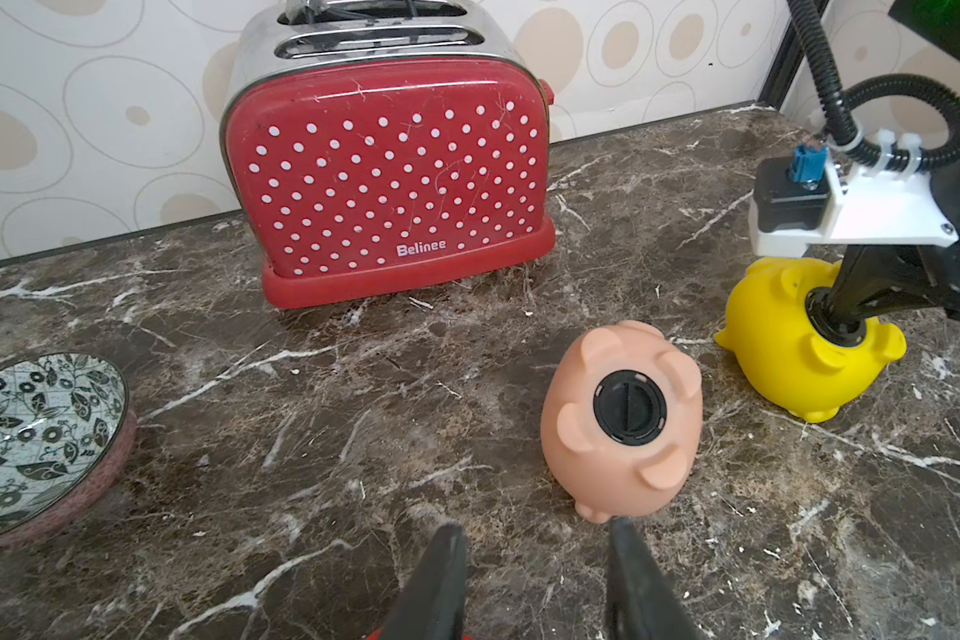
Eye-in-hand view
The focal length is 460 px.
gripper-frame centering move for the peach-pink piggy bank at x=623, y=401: right by 2.2 in, down by 3.7 in
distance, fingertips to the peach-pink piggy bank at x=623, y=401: 7.6 in
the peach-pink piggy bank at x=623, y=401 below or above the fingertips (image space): above
